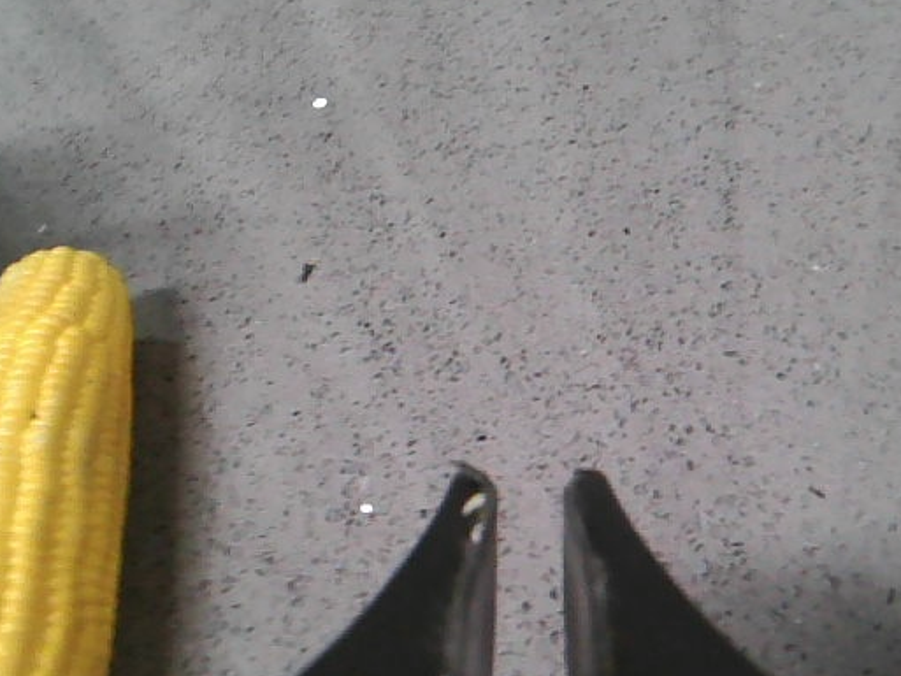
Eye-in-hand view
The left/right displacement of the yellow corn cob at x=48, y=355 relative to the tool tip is 12.9 centimetres left.
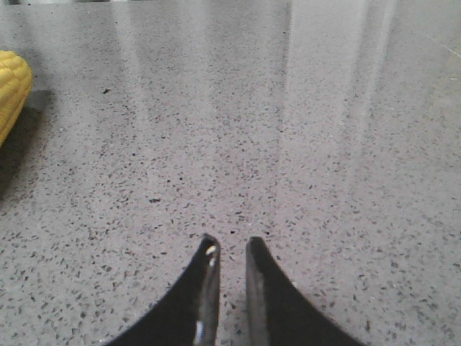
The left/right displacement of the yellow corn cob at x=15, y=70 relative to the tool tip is 15.6 centimetres left.
